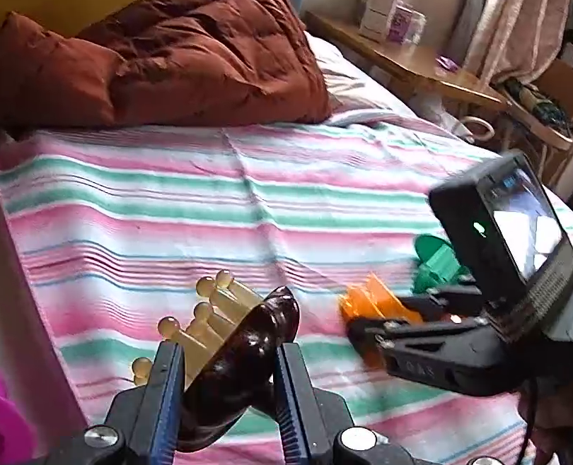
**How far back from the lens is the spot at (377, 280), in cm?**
Approx. 31.2 cm

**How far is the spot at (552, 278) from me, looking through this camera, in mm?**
Approx. 183 mm

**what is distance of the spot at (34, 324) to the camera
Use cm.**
Approx. 19.7 cm

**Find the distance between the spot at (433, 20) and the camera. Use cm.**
Approx. 154.2 cm

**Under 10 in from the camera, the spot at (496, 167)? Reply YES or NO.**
YES

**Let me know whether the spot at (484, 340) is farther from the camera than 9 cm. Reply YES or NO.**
YES

